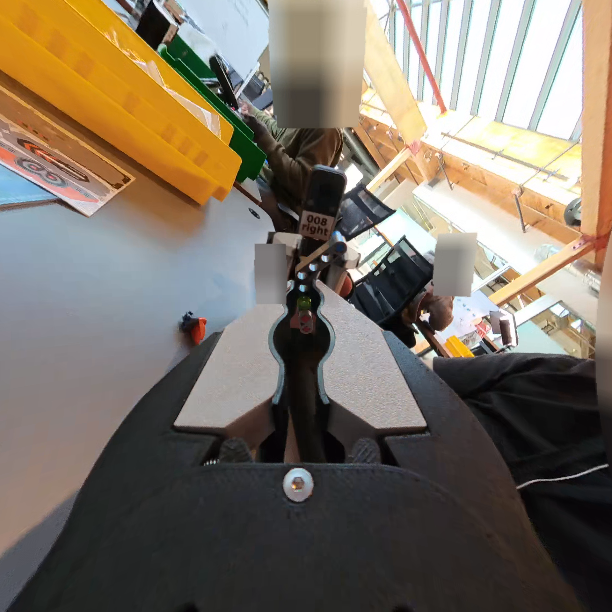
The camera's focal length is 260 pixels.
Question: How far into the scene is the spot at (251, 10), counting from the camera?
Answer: 266.6 cm

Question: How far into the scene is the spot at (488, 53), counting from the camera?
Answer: 468.3 cm

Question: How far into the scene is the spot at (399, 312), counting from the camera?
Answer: 168.4 cm

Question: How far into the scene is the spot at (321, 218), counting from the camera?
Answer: 30.4 cm

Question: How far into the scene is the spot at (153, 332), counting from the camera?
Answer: 20.7 cm

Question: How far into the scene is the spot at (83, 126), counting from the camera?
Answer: 32.4 cm

